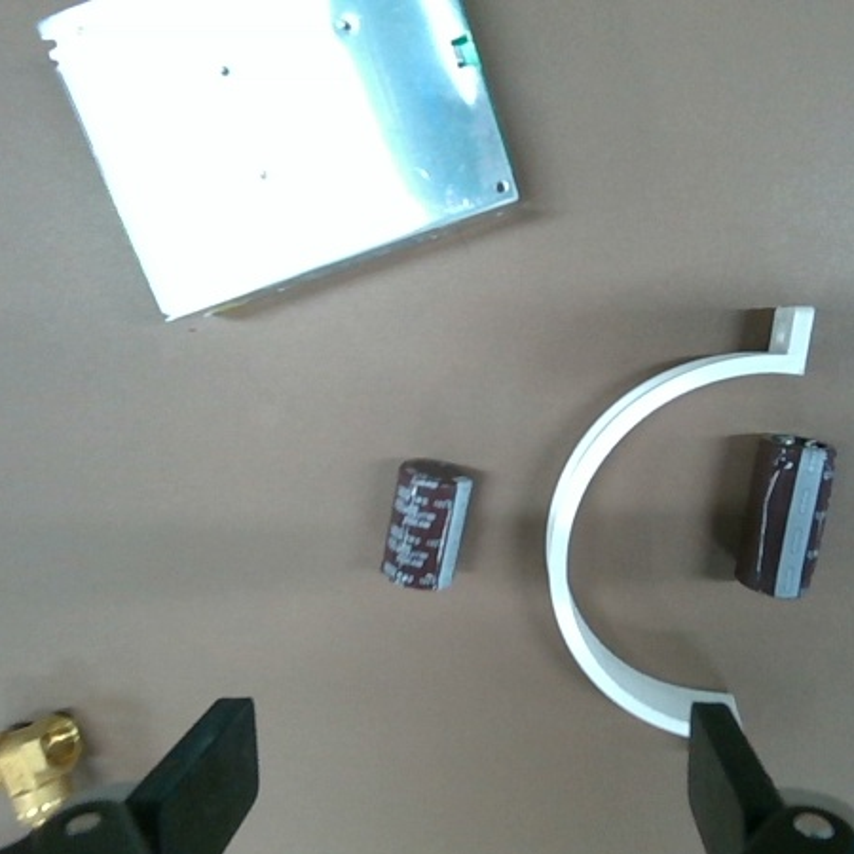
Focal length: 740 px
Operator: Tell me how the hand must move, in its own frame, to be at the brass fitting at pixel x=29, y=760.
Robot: Left: 20.3 centimeters, down: 8.0 centimeters and forward: 14.6 centimeters
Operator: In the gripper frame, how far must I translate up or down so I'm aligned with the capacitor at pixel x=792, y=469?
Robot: Up: 4.9 centimeters
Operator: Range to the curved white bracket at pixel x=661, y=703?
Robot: 31.7 centimeters
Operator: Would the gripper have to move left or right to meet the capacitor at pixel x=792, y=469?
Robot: Right
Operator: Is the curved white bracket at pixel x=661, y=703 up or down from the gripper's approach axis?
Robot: Down
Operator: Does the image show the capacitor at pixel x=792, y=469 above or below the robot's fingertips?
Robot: Above
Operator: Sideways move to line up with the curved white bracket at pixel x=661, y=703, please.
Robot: Right: 7.2 centimeters
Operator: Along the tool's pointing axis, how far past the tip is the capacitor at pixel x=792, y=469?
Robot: 12.3 centimeters
